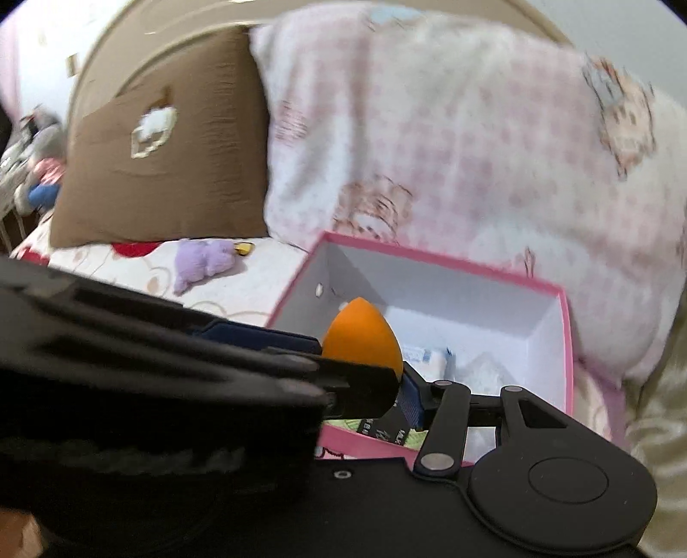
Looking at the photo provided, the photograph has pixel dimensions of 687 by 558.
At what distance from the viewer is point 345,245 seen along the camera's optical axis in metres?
0.356

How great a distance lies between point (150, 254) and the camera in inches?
19.62

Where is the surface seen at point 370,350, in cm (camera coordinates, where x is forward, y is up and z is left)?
(12.4, -2.1, -1.1)

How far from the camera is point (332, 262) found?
1.249 feet

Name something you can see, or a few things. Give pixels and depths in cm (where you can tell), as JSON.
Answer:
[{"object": "orange teardrop sponge", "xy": [361, 335], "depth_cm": 12.6}, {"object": "open pink box", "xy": [442, 262], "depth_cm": 32.6}, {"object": "brown pillow", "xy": [163, 142], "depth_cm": 42.5}, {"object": "clear bag", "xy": [481, 369]}, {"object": "purple plush", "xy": [202, 262], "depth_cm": 44.1}]

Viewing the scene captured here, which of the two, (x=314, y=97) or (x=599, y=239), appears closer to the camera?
(x=599, y=239)

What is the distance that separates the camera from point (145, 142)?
0.438 metres

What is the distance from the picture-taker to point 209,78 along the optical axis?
1.233ft

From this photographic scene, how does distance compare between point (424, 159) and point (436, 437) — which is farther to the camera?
point (424, 159)

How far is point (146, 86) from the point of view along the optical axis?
1.409ft

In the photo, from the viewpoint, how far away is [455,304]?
368 millimetres

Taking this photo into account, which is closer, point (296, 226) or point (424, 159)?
point (424, 159)

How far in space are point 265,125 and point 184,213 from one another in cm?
19.6

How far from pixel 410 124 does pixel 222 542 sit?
1.262 ft

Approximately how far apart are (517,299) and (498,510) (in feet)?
1.088

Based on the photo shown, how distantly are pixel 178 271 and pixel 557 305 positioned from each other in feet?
1.645

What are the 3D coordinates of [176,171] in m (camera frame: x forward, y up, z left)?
(0.441, 0.202, 0.267)

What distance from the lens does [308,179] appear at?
0.414 meters
